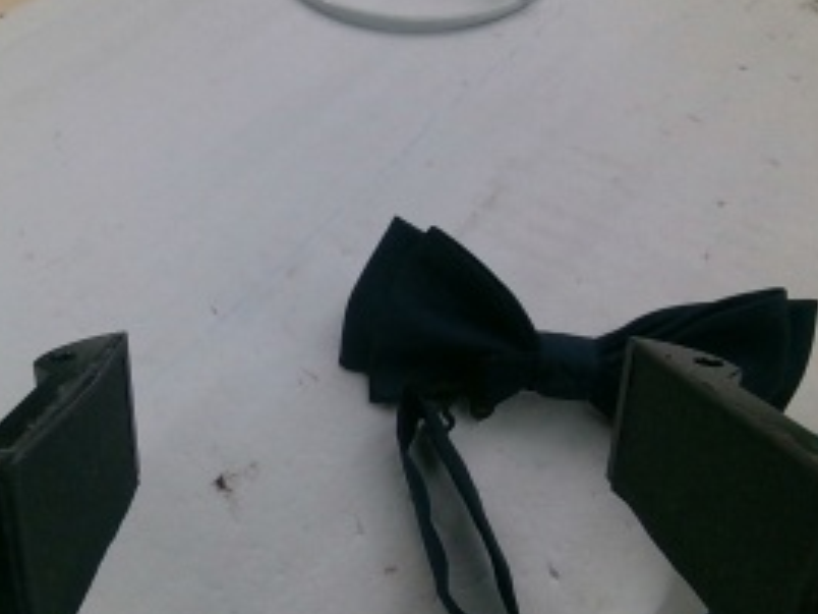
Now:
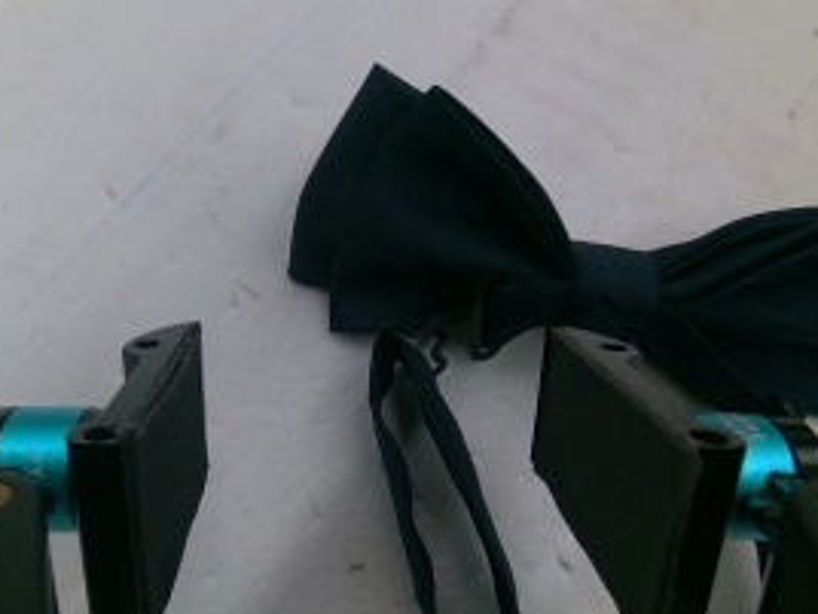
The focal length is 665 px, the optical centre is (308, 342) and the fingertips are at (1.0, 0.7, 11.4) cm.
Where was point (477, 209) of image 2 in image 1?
[467, 306]
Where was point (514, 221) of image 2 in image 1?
[492, 314]
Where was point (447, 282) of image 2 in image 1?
[451, 362]
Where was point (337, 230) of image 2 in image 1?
[372, 326]
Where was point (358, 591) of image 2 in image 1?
[391, 587]
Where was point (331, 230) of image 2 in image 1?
[368, 327]
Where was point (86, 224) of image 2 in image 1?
[197, 331]
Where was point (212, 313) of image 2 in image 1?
[284, 390]
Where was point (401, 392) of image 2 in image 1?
[423, 443]
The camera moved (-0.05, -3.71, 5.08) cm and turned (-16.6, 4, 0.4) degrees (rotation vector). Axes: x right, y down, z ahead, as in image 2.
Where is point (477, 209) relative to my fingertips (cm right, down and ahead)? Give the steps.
In image 1: (467, 306)
Lens distortion: small
Without the rotation = (467, 306) rotated by (16.6, -4, -0.4) degrees = (425, 105)
Shift in y = 105 - 209 = -104 px
Pixels from centre = 105 - 342 = -237 px
Depth = (focal length · move down - pixels from centre · move ahead) / shift = (665 · (-3.71) - (-237) · 5.08) / (-104) = (-2467.15 - (-1203.96)) / (-104) = -1263.19 / (-104) = 12.1 cm
Right of the camera = (x - centre x) · depth / focal length = (477 - 308) · 12.1 / 665 = 3.1 cm
Down from the camera = (y - centre y) · depth / focal length = (209 - 342) · 12.1 / 665 = -2.4 cm
Offset = (right, down, depth) - fingertips = (3.1, -2.4, 12.1) - (1.0, 0.7, 11.4) = (2.1, -3.1, 0.7) cm
Would the fingertips close on that exact spot? no
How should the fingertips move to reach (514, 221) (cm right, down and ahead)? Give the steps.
In image 1: (492, 314)
Lens distortion: small
Without the rotation = (492, 314) rotated by (16.6, -4, -0.4) degrees = (451, 114)
Shift in y = 114 - 221 = -107 px
Pixels from centre = 114 - 342 = -228 px
Depth = (focal length · move down - pixels from centre · move ahead) / shift = (665 · (-3.71) - (-228) · 5.08) / (-107) = (-2467.15 - (-1158.24)) / (-107) = -1308.91 / (-107) = 12.2 cm
Right of the camera = (x - centre x) · depth / focal length = (514 - 308) · 12.2 / 665 = 3.8 cm
Down from the camera = (y - centre y) · depth / focal length = (221 - 342) · 12.2 / 665 = -2.2 cm
Offset = (right, down, depth) - fingertips = (3.8, -2.2, 12.2) - (1.0, 0.7, 11.4) = (2.8, -2.9, 0.8) cm
Would the fingertips close on that exact spot? no
